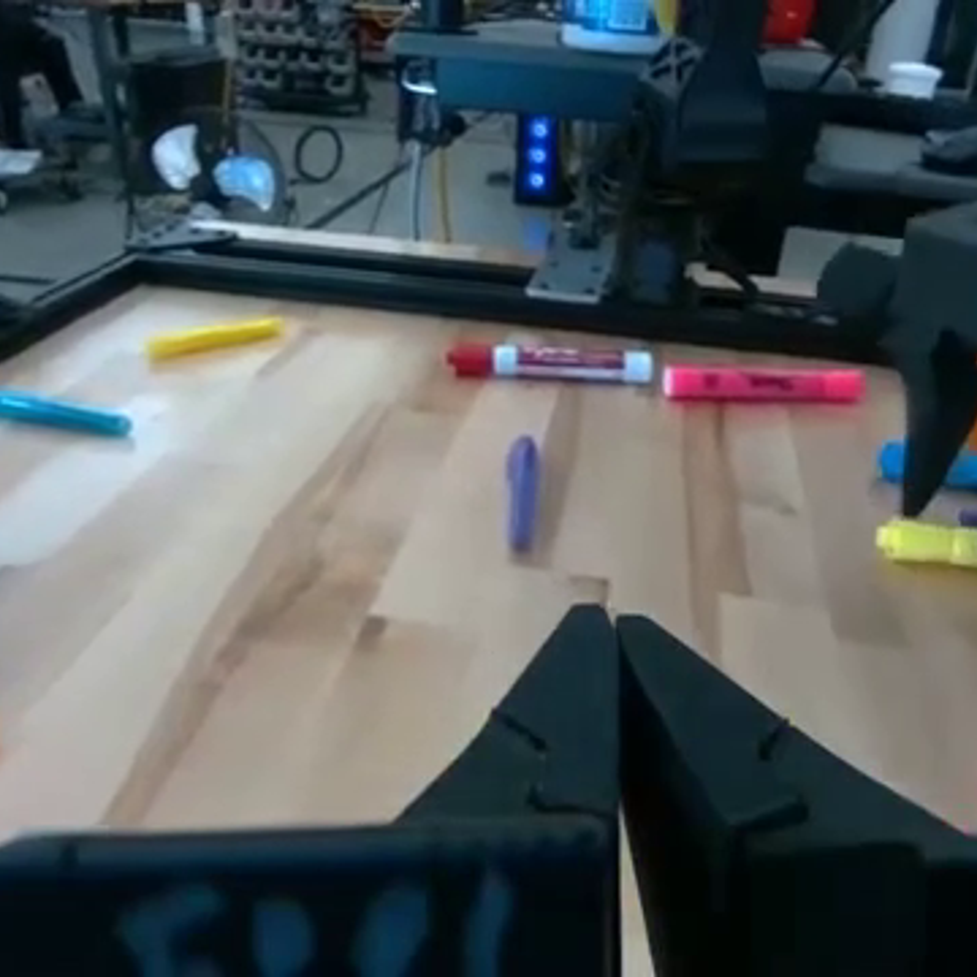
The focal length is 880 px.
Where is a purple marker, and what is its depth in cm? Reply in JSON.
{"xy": [525, 457], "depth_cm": 41.3}
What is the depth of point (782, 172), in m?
0.834
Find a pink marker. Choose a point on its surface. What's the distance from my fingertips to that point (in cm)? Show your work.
Where the fingertips would meet: pixel (624, 650), depth ≈ 11.0 cm
Pink marker: pixel (687, 381), depth ≈ 49.0 cm
Forward = object depth - fingertip depth = 49.0 - 11.0 = 38.0 cm
Right of the fingertips ≈ 7.1 cm
Down from the fingertips ≈ -8.3 cm
Straight-line distance = sqrt(forward^2 + right^2 + down^2) = sqrt(38.0^2 + 7.1^2 + (-8.3)^2) = 39.5 cm
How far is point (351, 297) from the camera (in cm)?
59.5
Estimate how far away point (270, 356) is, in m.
0.515
